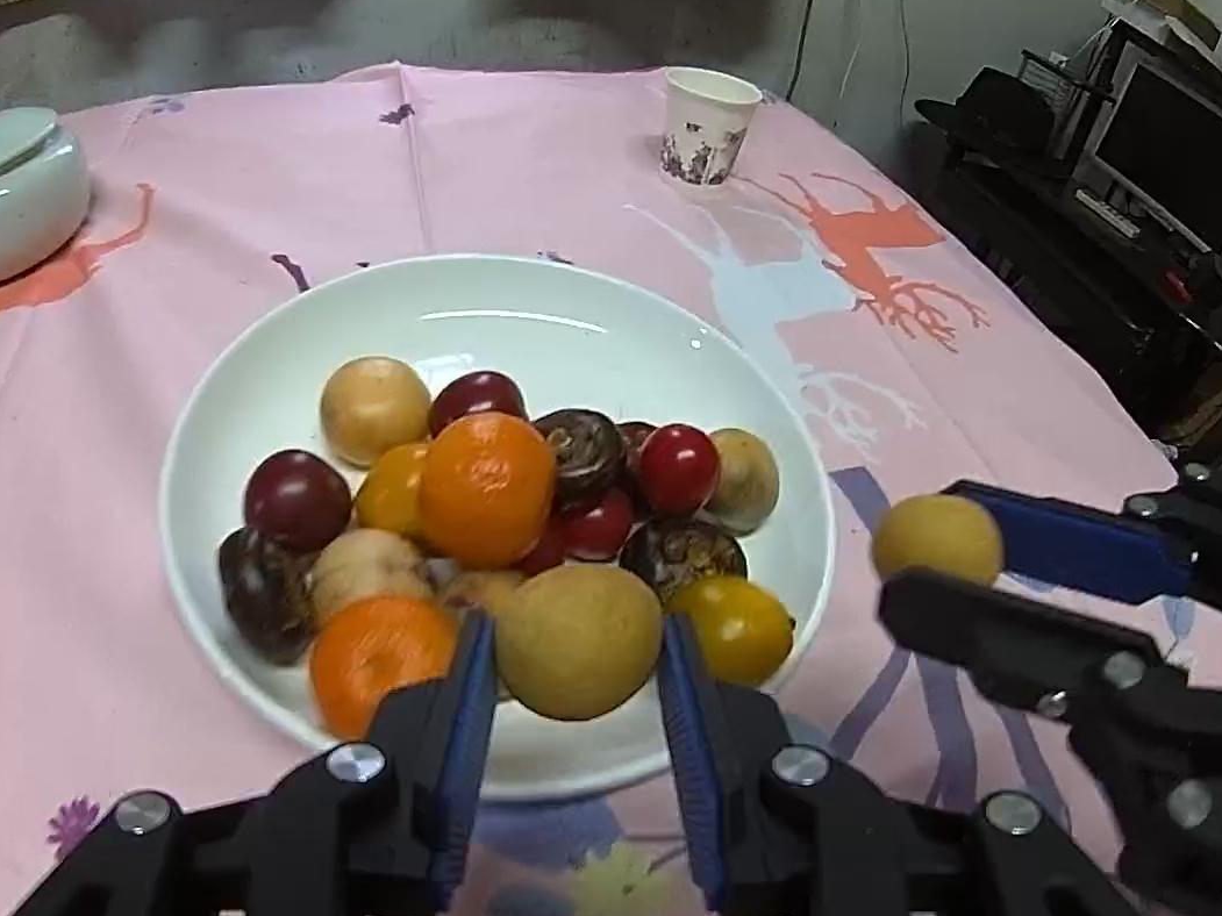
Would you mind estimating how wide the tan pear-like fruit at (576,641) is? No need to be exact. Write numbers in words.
twenty-seven millimetres

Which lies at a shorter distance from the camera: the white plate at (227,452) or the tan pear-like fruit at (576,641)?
the tan pear-like fruit

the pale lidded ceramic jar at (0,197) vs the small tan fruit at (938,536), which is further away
the pale lidded ceramic jar

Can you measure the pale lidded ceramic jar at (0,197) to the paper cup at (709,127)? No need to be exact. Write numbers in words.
four hundred seventy-four millimetres

